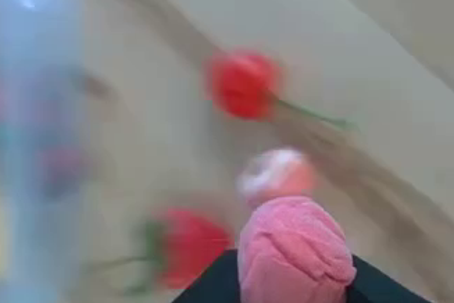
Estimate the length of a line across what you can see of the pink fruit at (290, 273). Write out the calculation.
Real size ~ 2.4 cm
Endpoints: (238, 273), (356, 273)
Size in pixels = 356 - 238 = 118 px
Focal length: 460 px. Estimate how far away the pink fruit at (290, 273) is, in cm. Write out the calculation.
Distance = focal length * real size / size in pixels = 460 * 2.4 / 118 = 9.4 cm
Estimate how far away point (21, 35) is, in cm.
19.4
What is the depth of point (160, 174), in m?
0.192
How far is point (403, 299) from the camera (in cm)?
7.9
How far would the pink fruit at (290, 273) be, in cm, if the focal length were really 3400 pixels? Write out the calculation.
Distance = focal length * real size / size in pixels = 3400 * 2.4 / 118 = 69.2 cm
